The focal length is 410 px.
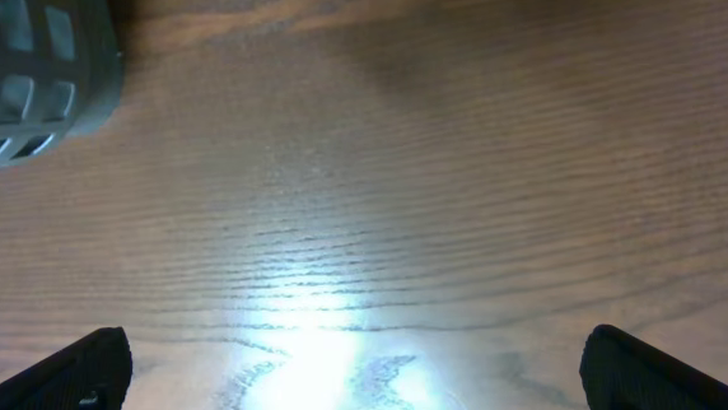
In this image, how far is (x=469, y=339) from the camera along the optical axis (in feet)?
0.75

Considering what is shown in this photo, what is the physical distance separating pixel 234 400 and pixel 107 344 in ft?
0.65

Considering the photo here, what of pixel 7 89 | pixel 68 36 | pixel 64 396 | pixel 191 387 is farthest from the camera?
pixel 191 387

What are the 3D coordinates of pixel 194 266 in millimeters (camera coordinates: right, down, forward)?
(-100, 36, 240)

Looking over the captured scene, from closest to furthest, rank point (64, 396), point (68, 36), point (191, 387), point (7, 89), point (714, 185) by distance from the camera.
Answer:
point (64, 396)
point (7, 89)
point (68, 36)
point (714, 185)
point (191, 387)

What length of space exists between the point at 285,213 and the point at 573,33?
0.17 m

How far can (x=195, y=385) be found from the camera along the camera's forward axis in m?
0.26

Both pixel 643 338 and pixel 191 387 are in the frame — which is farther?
pixel 191 387

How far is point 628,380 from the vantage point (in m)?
0.07

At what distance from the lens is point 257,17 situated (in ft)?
0.69

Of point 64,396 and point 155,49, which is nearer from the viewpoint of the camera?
point 64,396

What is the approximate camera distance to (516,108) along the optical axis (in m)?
0.20

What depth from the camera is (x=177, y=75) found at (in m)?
0.22

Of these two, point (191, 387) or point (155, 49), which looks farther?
point (191, 387)

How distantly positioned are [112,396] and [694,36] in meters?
0.26

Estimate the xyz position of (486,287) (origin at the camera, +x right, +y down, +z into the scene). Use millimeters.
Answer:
(66, 44, 221)

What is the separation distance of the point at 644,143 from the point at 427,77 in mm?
109

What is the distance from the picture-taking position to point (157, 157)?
23.0 cm

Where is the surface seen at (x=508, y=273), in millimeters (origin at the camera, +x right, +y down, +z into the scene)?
(76, 36, 218)

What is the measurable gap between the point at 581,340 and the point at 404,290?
9.8 cm

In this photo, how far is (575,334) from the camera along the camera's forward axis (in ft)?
0.72

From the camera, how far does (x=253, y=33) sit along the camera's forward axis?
0.694 ft

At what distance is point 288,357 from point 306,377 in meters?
0.02
